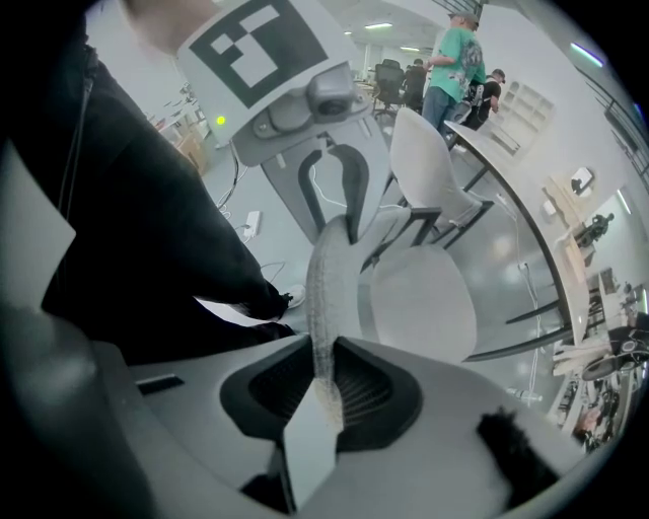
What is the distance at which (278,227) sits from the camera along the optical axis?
109.2 centimetres

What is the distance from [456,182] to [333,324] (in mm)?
554

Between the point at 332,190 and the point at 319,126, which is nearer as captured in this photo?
the point at 319,126

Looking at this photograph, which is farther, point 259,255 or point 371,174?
point 259,255

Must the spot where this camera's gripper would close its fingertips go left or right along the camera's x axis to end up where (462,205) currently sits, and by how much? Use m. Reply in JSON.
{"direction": "right", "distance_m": 0.477}

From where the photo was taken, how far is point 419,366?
0.053m

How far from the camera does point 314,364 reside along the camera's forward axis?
3.88 inches

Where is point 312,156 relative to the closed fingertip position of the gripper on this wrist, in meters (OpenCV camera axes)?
(-0.004, -0.138, 0.003)

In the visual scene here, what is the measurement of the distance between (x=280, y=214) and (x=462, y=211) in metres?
1.127

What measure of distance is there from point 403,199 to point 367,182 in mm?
1231

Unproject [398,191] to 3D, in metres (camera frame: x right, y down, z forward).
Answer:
(0.616, -0.596, 1.172)

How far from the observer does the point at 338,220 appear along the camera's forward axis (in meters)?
0.154

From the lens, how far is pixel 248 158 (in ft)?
0.324

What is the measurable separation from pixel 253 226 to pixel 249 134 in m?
1.109

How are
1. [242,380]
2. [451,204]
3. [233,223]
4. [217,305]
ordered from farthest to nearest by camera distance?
1. [233,223]
2. [217,305]
3. [451,204]
4. [242,380]

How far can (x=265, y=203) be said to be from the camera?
119.4 cm

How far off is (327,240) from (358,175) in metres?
0.066

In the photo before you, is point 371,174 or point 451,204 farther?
point 451,204

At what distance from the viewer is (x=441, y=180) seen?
0.378 metres

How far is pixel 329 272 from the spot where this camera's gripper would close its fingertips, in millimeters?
49

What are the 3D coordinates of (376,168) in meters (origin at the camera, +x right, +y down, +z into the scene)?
(0.042, -0.076, 0.112)

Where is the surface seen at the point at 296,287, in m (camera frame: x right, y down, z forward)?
(-0.176, 0.162, 0.886)

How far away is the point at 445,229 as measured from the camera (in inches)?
22.22

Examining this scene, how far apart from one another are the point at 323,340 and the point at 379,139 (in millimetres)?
161

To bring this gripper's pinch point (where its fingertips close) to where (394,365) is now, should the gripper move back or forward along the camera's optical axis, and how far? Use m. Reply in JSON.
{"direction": "back", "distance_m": 0.049}

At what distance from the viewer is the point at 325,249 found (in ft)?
0.446

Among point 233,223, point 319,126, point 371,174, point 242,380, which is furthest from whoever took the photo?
point 233,223
